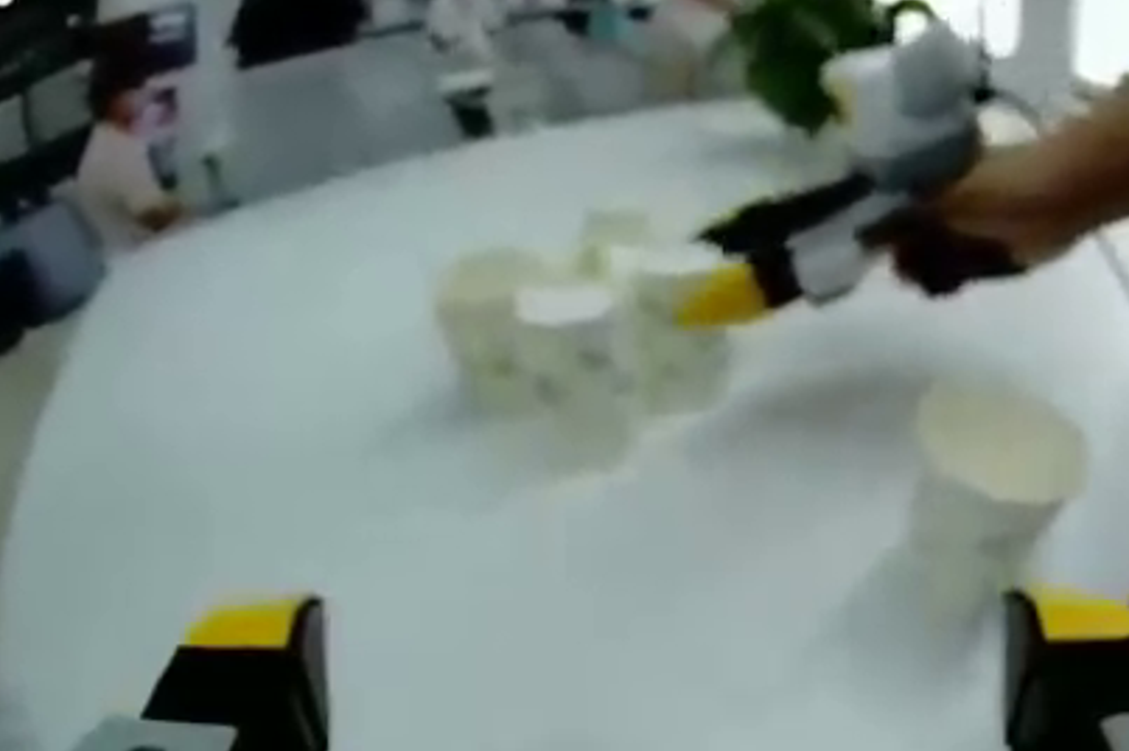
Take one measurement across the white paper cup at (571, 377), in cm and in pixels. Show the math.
Real span ~ 4.5 cm
Endpoints: (531, 382), (622, 371)
Apparent span = sqrt((622 - 531)**2 + (382 - 371)**2) = 92 px
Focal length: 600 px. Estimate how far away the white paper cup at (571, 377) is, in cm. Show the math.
Distance = focal length * real span / apparent span = 600 * 4.5 / 92 = 29.3 cm
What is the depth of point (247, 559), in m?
0.246
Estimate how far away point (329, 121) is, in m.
0.962
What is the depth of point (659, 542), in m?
0.265
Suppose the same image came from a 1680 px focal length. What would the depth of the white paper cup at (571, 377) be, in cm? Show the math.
Distance = focal length * real span / apparent span = 1680 * 4.5 / 92 = 82.2 cm
